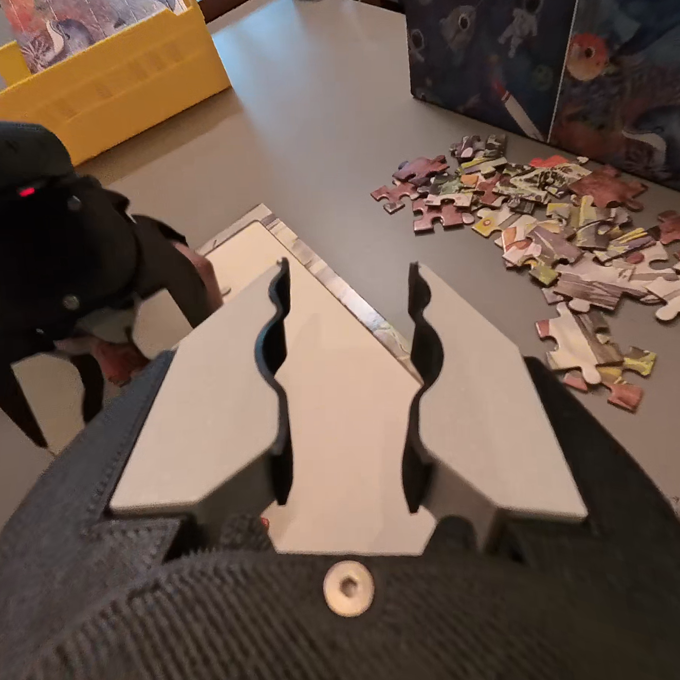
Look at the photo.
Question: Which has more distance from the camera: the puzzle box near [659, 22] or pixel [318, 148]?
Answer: pixel [318, 148]

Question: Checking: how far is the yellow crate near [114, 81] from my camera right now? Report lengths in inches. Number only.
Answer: 17.7

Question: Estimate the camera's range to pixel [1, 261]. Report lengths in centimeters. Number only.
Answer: 17.7

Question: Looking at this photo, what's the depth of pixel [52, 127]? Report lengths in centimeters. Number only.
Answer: 46.1

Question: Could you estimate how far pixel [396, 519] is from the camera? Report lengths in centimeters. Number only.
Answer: 20.0

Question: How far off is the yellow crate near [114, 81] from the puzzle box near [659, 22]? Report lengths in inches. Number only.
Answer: 20.0

